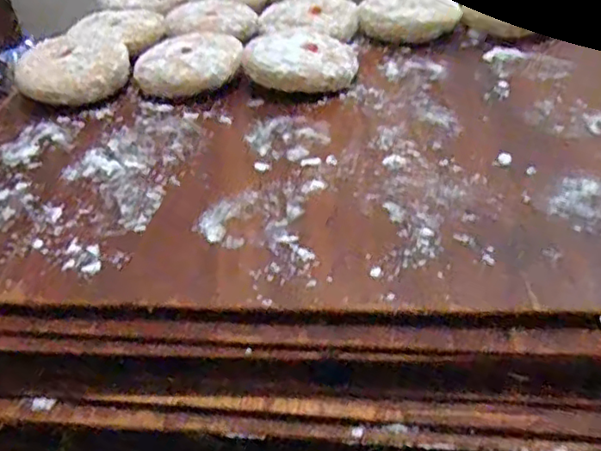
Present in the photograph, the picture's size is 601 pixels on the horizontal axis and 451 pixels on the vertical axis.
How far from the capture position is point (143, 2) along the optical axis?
0.61m

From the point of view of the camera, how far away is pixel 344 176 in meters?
0.39

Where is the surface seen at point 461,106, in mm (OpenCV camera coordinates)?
(118, -88, 453)

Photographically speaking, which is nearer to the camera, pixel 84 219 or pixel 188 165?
pixel 84 219

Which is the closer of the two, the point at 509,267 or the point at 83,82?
the point at 509,267

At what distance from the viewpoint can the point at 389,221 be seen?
0.35m

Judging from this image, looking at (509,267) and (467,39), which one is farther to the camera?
(467,39)

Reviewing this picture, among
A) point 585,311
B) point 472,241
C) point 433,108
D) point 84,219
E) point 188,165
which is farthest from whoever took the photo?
point 433,108

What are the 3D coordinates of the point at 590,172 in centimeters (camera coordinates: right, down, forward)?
(17.6, -3.2, 37.5)

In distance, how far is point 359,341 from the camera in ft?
0.97

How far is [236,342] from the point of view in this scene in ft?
0.99

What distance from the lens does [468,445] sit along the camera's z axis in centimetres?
29.5

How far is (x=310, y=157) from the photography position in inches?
16.11

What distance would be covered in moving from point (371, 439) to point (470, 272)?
9.6 cm

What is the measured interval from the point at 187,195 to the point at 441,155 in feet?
0.54

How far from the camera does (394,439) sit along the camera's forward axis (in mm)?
299

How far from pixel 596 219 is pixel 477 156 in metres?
0.09

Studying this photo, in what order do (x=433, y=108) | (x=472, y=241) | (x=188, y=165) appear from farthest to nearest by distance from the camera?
(x=433, y=108)
(x=188, y=165)
(x=472, y=241)

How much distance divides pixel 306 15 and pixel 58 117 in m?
0.24

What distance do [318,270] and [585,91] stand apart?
27.3 centimetres

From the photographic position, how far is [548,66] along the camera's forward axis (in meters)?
0.50

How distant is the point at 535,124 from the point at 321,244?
0.19 meters

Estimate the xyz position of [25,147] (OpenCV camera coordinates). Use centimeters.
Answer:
(-19.9, -5.6, 44.7)
